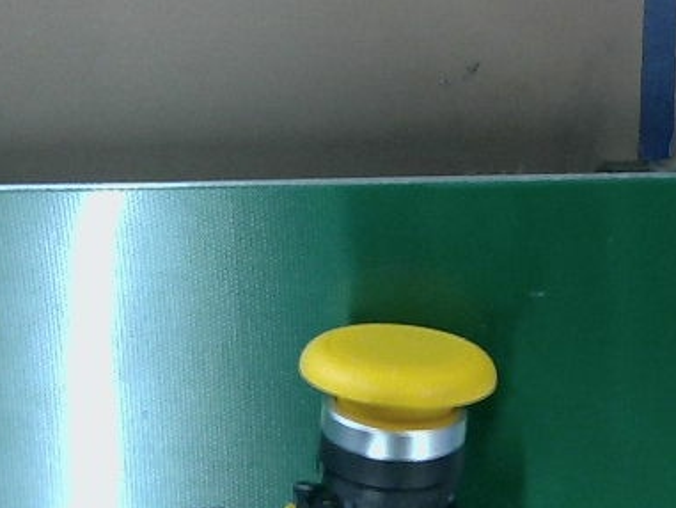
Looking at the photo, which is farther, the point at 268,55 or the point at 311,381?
the point at 268,55

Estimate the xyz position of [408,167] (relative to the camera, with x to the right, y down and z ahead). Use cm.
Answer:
(2.2, -2.6, 25.0)

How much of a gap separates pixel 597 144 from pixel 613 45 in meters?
0.030

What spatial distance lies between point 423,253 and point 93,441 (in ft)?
0.291

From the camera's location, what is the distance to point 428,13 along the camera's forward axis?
244 millimetres

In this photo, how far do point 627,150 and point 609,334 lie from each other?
0.082 meters

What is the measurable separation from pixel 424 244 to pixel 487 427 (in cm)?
4.4

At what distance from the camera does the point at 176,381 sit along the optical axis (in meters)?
0.194

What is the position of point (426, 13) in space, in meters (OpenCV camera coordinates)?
(0.026, -0.072, 0.244)

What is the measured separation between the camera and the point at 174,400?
195 mm

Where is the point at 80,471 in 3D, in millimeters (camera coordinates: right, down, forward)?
(-59, 50, 200)

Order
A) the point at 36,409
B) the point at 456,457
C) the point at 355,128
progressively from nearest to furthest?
the point at 456,457 → the point at 36,409 → the point at 355,128

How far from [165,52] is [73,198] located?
0.083 m

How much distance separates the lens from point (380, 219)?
0.180 metres

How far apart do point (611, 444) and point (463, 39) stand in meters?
0.125

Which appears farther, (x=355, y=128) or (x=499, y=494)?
(x=355, y=128)

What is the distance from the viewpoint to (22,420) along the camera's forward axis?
20.0 cm

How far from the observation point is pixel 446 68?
0.245m

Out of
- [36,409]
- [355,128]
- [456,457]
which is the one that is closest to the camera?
[456,457]

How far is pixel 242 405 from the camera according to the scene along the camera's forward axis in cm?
19.3

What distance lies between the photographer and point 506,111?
0.800ft

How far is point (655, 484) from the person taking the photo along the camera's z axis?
18.3 centimetres

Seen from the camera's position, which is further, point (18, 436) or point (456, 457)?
point (18, 436)
